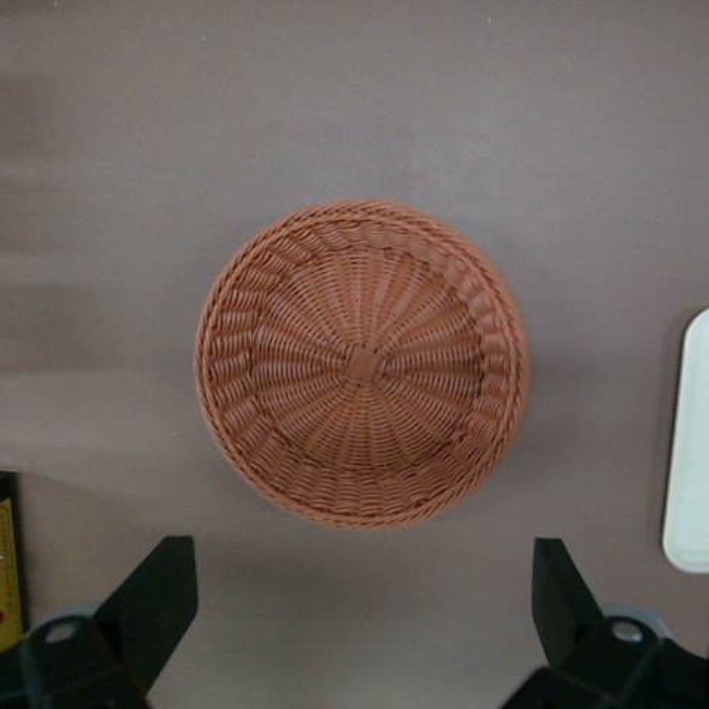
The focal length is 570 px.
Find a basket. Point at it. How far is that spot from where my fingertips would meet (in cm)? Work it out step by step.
Where the fingertips would meet: at (369, 545), depth ≈ 16.3 cm
Basket: at (364, 368), depth ≈ 54.0 cm
Forward = object depth − fingertip depth = 54.0 − 16.3 = 37.7 cm
Right of the fingertips ≈ -3.3 cm
Down from the fingertips ≈ -4.7 cm
Total distance = √(forward² + right² + down²) = √(37.7² + (-3.3)² + (-4.7)²) = 38.1 cm
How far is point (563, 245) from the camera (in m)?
0.526
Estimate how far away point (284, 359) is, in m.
0.545
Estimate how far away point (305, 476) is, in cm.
55.0
